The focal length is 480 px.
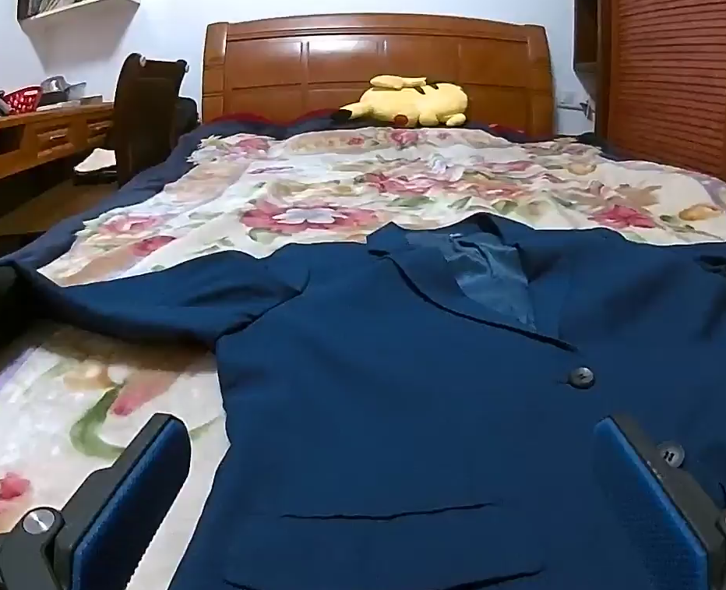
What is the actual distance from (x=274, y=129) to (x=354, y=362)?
1.391 m

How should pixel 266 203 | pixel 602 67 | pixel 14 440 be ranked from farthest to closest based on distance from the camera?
pixel 602 67
pixel 266 203
pixel 14 440

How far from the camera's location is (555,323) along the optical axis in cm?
37.1

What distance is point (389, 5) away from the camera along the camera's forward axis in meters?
1.668

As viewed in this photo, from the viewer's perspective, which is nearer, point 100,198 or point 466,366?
point 466,366

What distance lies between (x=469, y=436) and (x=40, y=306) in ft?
1.175

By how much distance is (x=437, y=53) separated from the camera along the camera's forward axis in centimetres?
168.0

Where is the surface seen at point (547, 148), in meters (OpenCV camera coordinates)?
(0.596, -0.477, 1.433)

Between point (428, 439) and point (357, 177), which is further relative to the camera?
point (357, 177)

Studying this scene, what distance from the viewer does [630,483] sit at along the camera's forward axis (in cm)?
8.0

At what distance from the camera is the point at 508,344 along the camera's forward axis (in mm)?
349

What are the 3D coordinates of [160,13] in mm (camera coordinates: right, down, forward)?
(-867, -1163, 1632)

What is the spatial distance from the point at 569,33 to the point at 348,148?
1.188 meters

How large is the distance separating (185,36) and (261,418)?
76.31 inches

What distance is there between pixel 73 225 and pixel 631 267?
82.9 cm

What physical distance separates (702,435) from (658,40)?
56.10 inches

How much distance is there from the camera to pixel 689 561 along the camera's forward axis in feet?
0.180

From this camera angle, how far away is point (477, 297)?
1.409 feet

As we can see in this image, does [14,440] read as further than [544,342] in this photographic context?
No

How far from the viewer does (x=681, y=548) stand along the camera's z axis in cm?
5.8

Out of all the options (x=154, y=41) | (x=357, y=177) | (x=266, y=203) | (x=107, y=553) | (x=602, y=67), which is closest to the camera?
(x=107, y=553)

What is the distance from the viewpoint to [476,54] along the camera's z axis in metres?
1.683

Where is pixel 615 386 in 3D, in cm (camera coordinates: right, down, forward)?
(16.9, 6.3, 28.7)
